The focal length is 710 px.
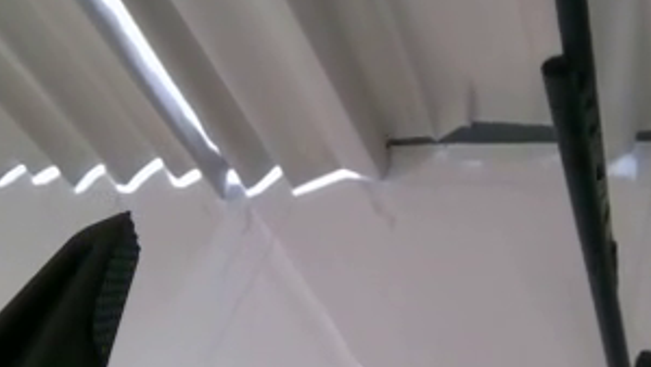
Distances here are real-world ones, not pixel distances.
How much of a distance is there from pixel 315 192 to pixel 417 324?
48.8 centimetres

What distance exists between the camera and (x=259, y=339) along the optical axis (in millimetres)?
1428

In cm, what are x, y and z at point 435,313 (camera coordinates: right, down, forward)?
(20.9, 24.9, 131.1)

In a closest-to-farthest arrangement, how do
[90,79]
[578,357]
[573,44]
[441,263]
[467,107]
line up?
[573,44] → [578,357] → [441,263] → [467,107] → [90,79]

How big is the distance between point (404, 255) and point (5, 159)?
1.414 metres

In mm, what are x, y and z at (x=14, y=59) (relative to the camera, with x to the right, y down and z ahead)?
(-758, -297, 1771)

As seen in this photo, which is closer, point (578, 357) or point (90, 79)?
point (578, 357)

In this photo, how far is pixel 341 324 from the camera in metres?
1.377

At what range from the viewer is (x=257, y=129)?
162.2 cm

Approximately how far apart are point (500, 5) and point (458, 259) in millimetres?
491

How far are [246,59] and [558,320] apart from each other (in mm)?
817

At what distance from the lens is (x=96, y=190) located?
2023mm

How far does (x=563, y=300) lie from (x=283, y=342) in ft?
1.802

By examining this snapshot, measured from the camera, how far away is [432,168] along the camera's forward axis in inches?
62.45

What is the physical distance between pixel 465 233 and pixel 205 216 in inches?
26.82

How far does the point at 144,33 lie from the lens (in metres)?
1.498

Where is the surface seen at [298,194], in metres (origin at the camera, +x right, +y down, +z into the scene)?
(-0.063, 0.030, 1.700)

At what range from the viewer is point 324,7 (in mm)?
1446

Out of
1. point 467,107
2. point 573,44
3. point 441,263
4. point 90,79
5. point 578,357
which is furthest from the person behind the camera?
point 90,79

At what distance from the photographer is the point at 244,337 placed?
4.749 feet

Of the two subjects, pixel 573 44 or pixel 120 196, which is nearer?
pixel 573 44

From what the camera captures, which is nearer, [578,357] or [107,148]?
[578,357]

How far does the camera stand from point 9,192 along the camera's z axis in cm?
219.6
